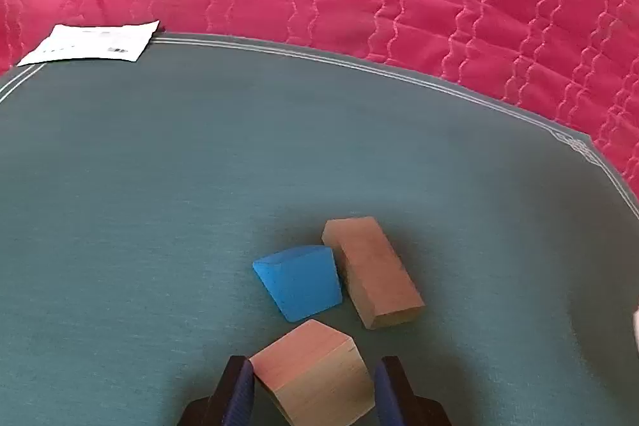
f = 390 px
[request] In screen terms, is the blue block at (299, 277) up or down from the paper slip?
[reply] down
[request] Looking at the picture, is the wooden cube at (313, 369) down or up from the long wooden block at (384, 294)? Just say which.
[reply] down
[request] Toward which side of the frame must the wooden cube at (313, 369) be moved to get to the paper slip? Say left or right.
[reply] left
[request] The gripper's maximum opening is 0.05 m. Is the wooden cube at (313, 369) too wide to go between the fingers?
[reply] no
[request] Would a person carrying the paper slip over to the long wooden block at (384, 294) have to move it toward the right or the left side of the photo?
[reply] right
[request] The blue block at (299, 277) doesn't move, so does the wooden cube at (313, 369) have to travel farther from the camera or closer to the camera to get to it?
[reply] farther
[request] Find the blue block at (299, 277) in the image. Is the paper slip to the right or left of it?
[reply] left
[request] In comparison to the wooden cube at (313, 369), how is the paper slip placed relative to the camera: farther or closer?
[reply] farther
